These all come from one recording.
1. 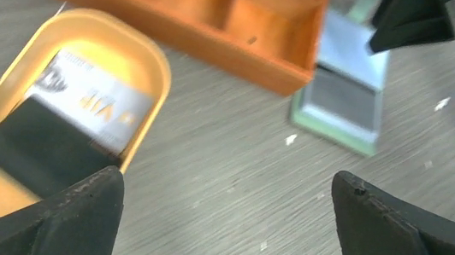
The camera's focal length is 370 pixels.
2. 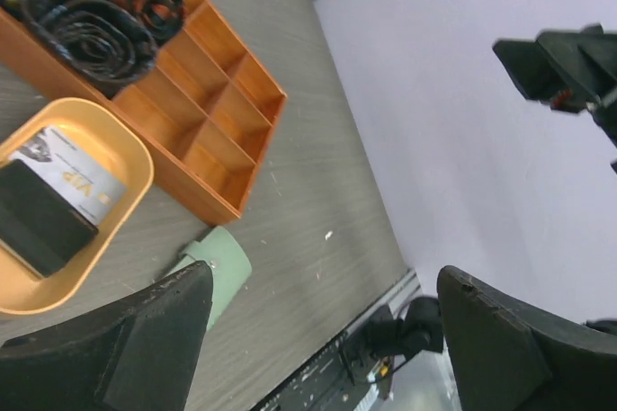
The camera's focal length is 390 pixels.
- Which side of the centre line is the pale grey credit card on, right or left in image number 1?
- left
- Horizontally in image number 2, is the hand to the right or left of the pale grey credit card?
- right
